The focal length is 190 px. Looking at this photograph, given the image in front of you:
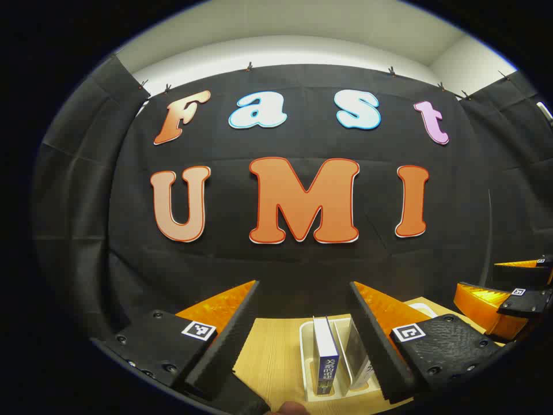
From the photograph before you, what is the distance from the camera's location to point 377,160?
1.873 feet

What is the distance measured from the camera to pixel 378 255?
0.583 m

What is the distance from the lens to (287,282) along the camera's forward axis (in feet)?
2.049

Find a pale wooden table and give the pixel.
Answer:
[269, 351]

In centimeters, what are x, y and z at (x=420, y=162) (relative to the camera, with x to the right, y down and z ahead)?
(56.3, -21.4, 54.9)

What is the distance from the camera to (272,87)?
629mm

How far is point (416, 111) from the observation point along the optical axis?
0.552 meters

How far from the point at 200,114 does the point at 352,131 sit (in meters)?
0.637

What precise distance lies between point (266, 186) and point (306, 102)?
0.410 meters

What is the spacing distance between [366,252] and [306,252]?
0.713 feet

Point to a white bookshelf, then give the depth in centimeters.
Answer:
[304,346], 32.1 centimeters

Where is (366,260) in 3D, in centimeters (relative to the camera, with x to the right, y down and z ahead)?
(32.2, 22.0, 58.9)

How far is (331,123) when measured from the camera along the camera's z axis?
0.596 metres

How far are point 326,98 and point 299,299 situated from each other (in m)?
0.908

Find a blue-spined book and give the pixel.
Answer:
(326, 356)

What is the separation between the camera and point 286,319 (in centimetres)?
63.9

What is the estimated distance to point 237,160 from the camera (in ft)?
2.057
